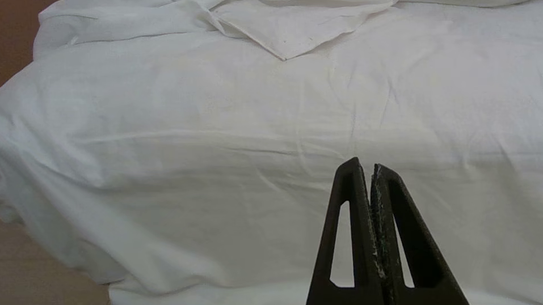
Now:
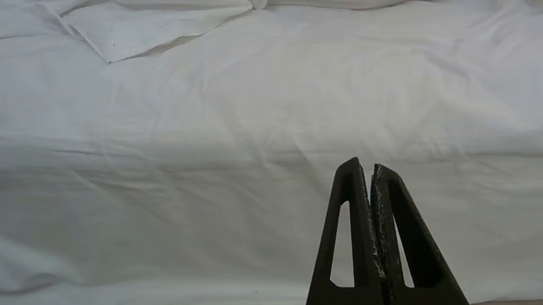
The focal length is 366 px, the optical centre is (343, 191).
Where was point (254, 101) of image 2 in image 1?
[452, 101]
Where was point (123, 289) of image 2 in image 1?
[270, 292]
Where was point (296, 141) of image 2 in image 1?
[501, 142]
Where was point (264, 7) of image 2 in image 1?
[396, 4]
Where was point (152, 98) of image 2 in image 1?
[342, 97]
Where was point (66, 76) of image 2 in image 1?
[245, 73]
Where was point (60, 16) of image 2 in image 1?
[210, 12]
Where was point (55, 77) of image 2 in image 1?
[234, 75]
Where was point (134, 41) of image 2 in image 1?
[300, 38]
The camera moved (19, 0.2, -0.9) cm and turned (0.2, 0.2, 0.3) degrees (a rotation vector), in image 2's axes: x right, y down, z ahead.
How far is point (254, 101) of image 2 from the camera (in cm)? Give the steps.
Same point in image 1: (452, 101)
Lens distortion: small
With the camera's turn undone = (452, 101) rotated by (-0.2, -0.2, -0.3) degrees = (450, 102)
Parallax in x = 450 - 254 = 196 px
Pixels from centre = 450 - 343 = 107 px
Depth = (focal length × move right - pixels from centre × move ahead) / parallax = (366 × 19 - 107 × (-0.9)) / 196 = (6954 - (-96.3)) / 196 = 7050.3 / 196 = 36.0 cm
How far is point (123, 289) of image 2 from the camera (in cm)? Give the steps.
Same point in image 1: (270, 292)
Lens distortion: small
With the camera's turn undone = (270, 292) rotated by (-0.2, -0.2, -0.3) degrees = (269, 294)
Parallax in x = 269 - 123 = 146 px
Pixels from centre = 269 - 343 = -74 px
Depth = (focal length × move right - pixels from centre × move ahead) / parallax = (366 × 19 - (-74) × (-0.9)) / 146 = (6954 - 66.6) / 146 = 6887.4 / 146 = 47.2 cm
